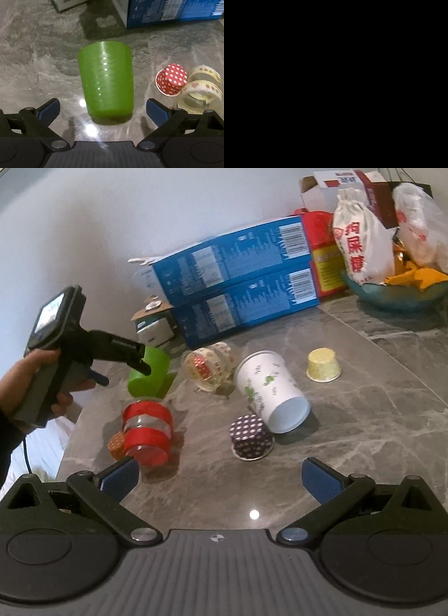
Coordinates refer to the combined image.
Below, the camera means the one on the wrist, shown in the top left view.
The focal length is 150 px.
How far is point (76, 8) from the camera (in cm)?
32.4
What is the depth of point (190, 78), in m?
0.183
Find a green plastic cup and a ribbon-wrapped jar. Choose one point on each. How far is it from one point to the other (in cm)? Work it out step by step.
Green plastic cup: at (106, 80), depth ≈ 16.5 cm
Ribbon-wrapped jar: at (201, 90), depth ≈ 15.3 cm
Gap in the image plane ≈ 11.8 cm
Depth gap = 16.5 - 15.3 = 1.2 cm
Straight-line distance = sqrt(gap in the image plane^2 + depth gap^2) = sqrt(11.8^2 + 1.2^2) = 11.9 cm
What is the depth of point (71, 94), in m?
0.219
